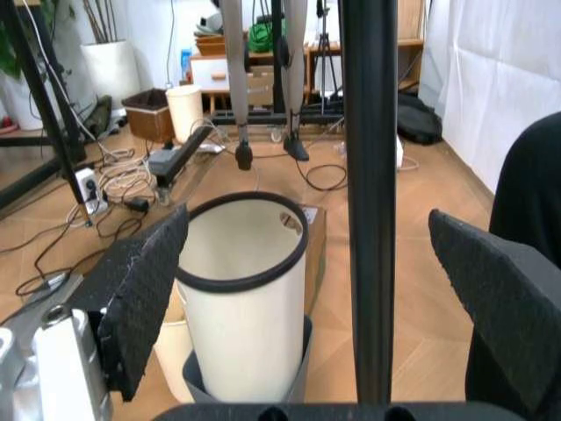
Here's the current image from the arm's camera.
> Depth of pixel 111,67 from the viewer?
approx. 92.9 in
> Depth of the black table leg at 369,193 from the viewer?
approx. 11.1 in
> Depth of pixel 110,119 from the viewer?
approx. 95.5 in
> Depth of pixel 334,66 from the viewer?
approx. 89.5 in
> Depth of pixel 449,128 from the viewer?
approx. 62.8 in
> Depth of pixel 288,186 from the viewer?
approx. 61.5 in
